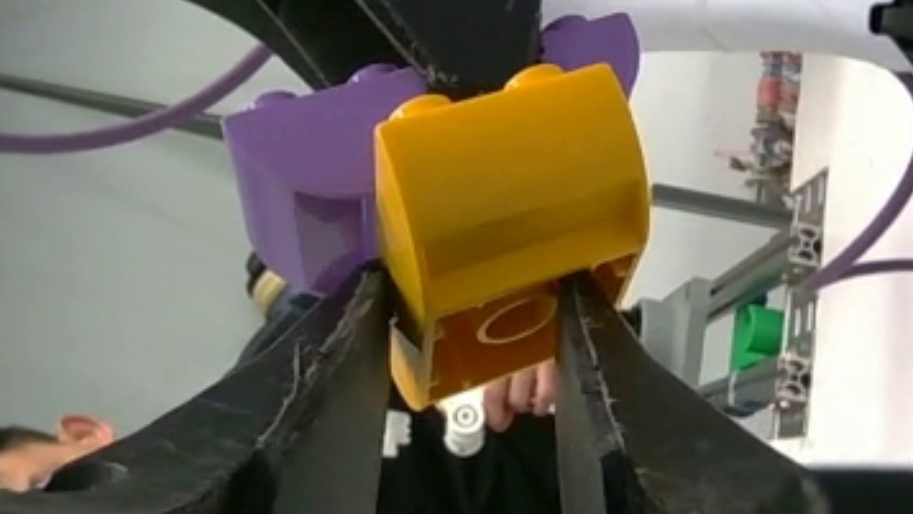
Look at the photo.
Query: Tell me the width of the yellow lego at x=512, y=205 in the real world. Roughly is fine. Answer in a sentence.
Result: Measured across, the yellow lego at x=512, y=205 comes to 4 centimetres.
Query: I'd like to know the distance between the purple lego at x=313, y=180 and the yellow lego at x=512, y=205. Roughly is fine. Answer in a sentence.
Result: The distance of the purple lego at x=313, y=180 from the yellow lego at x=512, y=205 is about 3 centimetres.
